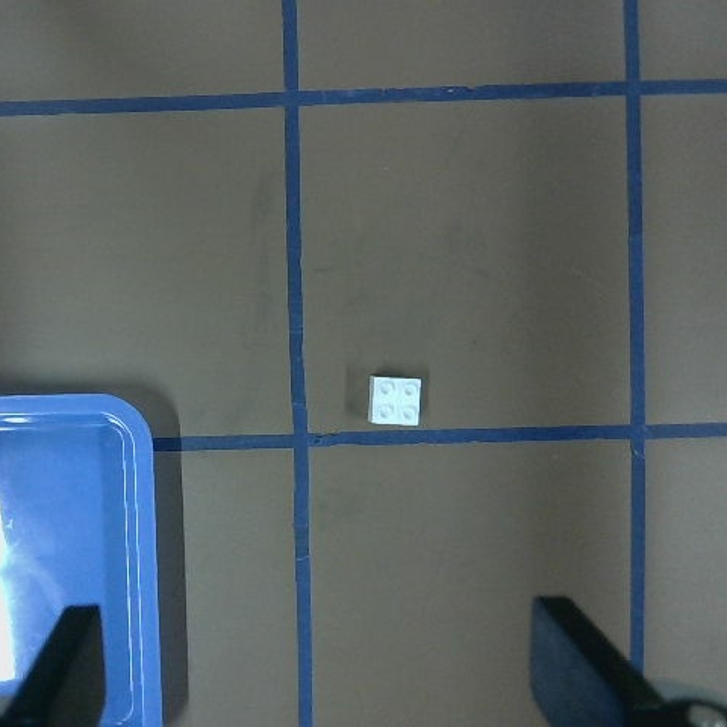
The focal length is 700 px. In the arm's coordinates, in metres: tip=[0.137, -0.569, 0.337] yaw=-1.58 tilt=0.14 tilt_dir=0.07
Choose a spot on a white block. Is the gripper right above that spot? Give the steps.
White block: at (394, 397)
Spot straight below the gripper: (285, 458)
Error right in the picture ≈ 0.074 m
Error up in the picture ≈ 0.042 m
Picture right, in the arm's axes = (cos(yaw), sin(yaw)) = (cos(-1.58), sin(-1.58)) = (-0.009, -1.000)
Picture up, in the arm's axes = (-sin(yaw), cos(yaw)) = (1.000, -0.009)
Move = error right × picture right + error up × picture up = 0.074 × (-0.009, -1.000) + 0.042 × (1.000, -0.009) = (0.041, -0.074) m
Target = tip + move = (0.137, -0.569) + (0.041, -0.074) = (0.178, -0.643) m
Length of the move = √(0.041² + (-0.074)²) = 0.085 m
Lined up (within 0.02 m)? 0.085 ≥ 0.02, so no
